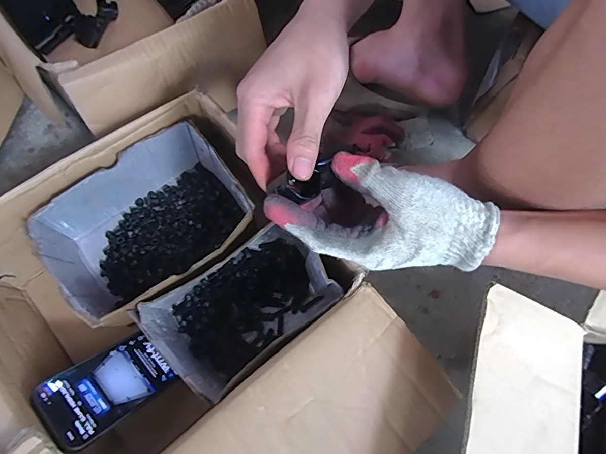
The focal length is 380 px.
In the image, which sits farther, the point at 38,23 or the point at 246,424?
the point at 38,23

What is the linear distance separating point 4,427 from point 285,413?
0.772 ft

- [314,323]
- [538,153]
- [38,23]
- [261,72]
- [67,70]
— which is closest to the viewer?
[538,153]

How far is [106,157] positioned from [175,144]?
0.267ft

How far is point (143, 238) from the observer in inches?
19.12

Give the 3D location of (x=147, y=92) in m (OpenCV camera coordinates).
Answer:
(-0.194, -0.168, 0.479)

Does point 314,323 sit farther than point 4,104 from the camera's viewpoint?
No

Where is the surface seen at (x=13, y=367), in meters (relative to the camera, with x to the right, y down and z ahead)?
(-0.273, 0.133, 0.362)

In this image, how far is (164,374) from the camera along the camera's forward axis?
42.5 centimetres

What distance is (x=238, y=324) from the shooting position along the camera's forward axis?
476mm

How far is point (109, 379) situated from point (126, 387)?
19 millimetres

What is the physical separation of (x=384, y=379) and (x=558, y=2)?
0.450m

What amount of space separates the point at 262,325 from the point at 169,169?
0.237m

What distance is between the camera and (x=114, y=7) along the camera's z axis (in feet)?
1.886

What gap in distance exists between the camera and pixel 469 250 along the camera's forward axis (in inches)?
11.10

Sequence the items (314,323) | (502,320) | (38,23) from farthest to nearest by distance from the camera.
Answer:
(38,23) > (314,323) > (502,320)

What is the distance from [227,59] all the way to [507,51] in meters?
0.379

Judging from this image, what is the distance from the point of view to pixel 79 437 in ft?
1.122

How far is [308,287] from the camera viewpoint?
1.576ft

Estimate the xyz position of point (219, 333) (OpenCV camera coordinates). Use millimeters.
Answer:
(-100, 128, 463)

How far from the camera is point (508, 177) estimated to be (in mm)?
277

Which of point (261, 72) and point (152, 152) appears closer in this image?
point (261, 72)

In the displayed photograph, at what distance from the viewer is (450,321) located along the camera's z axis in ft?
1.666
